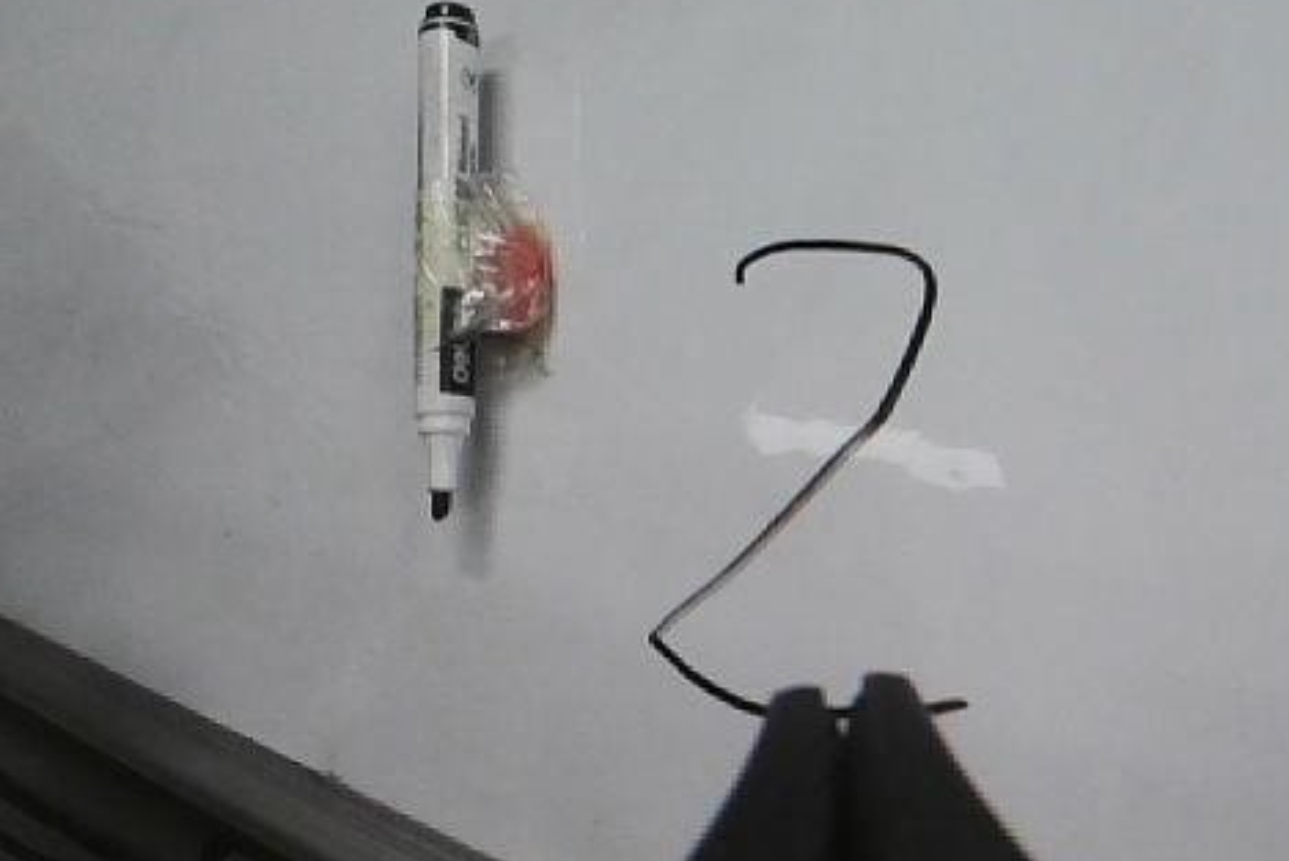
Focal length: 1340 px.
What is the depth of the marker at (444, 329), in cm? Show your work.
Physical size ≈ 13.5 cm
Opposite edges: (443, 515), (448, 4)
Apparent size = √((448 − 443)² + (515 − 4)²) = 511 px
Depth = focal length × physical size / apparent size = 1340 × 13.5 / 511 = 35.4 cm
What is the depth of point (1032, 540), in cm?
26.9
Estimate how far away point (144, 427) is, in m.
0.466
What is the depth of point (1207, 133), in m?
0.260
